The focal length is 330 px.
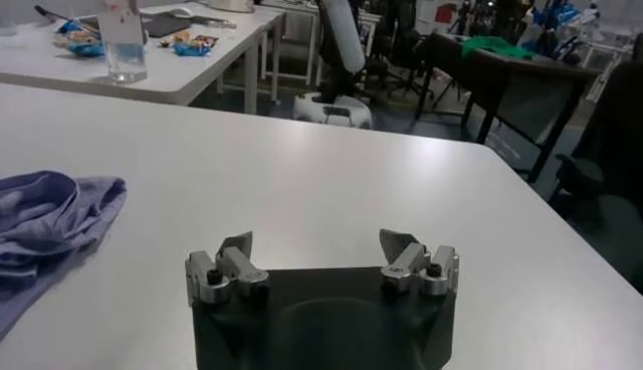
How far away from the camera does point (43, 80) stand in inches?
24.89

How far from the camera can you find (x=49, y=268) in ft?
0.92

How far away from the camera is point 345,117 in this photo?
7.467ft

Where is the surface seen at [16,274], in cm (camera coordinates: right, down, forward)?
(-24.4, 7.0, 25.8)

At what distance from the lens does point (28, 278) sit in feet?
0.86

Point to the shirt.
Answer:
(45,217)

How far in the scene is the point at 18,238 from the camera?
26.9 cm

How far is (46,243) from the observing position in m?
0.28

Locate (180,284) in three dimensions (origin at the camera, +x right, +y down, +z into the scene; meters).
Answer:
(-0.127, 0.085, 0.286)

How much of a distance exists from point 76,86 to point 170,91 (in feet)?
0.57

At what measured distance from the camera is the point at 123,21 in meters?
0.60

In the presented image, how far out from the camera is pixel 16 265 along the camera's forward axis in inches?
10.50
